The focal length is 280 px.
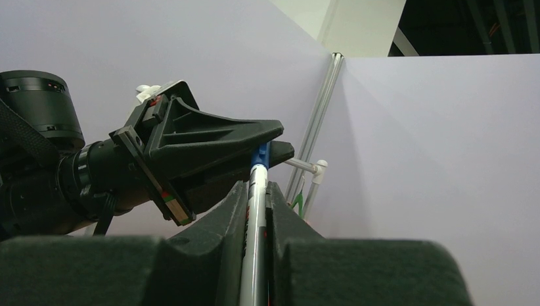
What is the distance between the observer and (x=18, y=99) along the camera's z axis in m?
0.21

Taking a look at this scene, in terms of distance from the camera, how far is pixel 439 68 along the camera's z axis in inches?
27.65

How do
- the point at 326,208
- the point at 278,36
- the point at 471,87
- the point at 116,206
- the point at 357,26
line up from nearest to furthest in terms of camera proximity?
the point at 116,206
the point at 471,87
the point at 278,36
the point at 326,208
the point at 357,26

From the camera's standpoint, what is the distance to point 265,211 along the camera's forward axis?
0.10 m

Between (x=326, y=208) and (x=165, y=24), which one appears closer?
(x=165, y=24)

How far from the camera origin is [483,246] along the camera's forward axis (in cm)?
57.5

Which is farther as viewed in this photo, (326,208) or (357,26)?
(357,26)

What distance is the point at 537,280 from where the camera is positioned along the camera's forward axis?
517 millimetres

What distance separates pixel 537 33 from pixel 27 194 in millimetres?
2947

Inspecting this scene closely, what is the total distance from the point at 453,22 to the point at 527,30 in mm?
495

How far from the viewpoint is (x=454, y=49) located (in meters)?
2.44

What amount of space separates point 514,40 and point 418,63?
2181 millimetres

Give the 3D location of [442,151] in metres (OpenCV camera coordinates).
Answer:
(0.406, -0.005, 0.660)

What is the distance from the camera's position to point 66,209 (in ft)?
0.64

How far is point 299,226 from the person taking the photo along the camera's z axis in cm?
8.7

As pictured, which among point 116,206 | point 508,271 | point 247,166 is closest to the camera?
point 247,166

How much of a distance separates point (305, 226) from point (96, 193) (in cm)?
17.5

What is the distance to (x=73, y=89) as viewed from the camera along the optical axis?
52.5 cm

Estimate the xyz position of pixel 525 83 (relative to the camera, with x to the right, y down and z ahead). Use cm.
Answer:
(53.0, -14.3, 58.1)

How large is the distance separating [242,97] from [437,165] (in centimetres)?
50.5

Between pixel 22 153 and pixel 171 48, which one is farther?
pixel 171 48

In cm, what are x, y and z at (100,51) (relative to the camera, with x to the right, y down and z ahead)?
(-32.7, -19.6, 53.8)

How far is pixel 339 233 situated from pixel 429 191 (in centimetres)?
26.3
